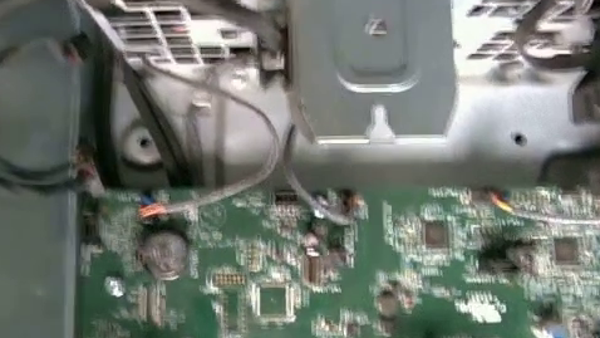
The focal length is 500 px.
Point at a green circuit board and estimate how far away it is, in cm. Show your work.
Pixel: (391, 289)
Edges: (78, 326), (596, 326)
Apparent span = 596 - 78 = 518 px
True span ≈ 23.2 cm
Depth = focal length × true span / apparent span = 500 × 23.2 / 518 = 22.4 cm
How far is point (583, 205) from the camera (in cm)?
22.3
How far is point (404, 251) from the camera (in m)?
0.224
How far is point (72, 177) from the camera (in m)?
0.190
